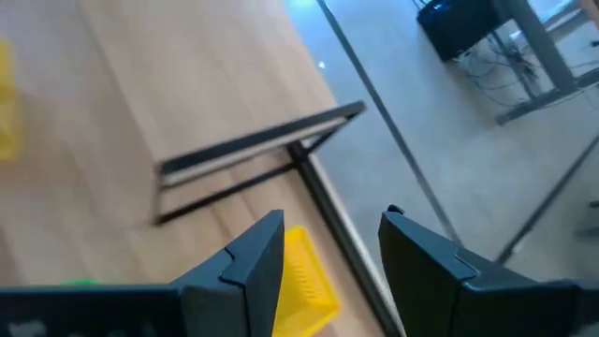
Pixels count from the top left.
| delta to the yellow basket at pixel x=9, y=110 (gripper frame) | left: 32.0 centimeters, up: 0.2 centimeters and forward: 21.9 centimeters |
